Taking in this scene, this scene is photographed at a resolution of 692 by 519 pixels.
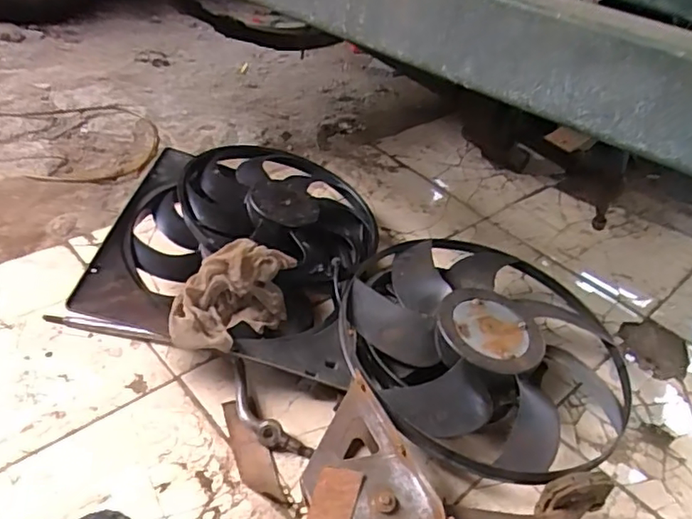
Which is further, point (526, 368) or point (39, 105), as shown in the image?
point (39, 105)

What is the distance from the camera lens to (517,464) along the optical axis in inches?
28.32

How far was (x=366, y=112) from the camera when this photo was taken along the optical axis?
4.914 feet

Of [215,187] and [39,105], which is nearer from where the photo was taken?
[215,187]

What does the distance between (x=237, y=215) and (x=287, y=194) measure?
10.2 centimetres

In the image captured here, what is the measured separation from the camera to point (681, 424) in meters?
0.879

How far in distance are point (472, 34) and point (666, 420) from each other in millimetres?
692

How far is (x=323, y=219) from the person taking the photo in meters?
1.034

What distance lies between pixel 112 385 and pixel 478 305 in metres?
0.567

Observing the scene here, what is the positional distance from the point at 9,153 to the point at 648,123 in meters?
1.161

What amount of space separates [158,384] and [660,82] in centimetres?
73.4

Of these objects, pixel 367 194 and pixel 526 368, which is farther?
pixel 367 194

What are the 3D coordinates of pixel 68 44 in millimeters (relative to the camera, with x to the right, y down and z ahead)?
(-769, -596, 1559)

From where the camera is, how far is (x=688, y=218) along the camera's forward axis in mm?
1289

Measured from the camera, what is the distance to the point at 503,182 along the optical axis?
133.6cm

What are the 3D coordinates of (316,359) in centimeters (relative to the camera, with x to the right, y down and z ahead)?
(-4.4, 15.1, 85.3)

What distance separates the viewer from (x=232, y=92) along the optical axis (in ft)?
4.895

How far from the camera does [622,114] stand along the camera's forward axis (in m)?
0.507

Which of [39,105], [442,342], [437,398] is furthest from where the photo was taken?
[39,105]

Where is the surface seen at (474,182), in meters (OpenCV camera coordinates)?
(0.303, -0.183, 1.333)

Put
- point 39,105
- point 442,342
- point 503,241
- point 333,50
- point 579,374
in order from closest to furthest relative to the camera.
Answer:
point 442,342, point 579,374, point 503,241, point 39,105, point 333,50

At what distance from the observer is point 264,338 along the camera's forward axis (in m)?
0.860

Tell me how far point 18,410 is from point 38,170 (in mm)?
568
